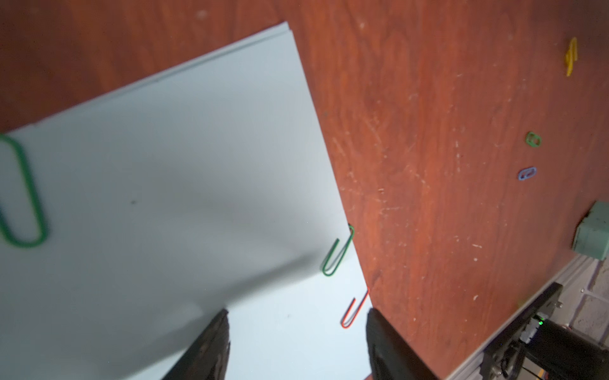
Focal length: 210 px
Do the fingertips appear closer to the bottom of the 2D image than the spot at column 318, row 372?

no

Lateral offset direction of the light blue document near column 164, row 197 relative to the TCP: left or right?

left

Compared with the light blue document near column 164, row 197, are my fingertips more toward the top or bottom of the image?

bottom

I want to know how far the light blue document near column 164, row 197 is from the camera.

70 mm

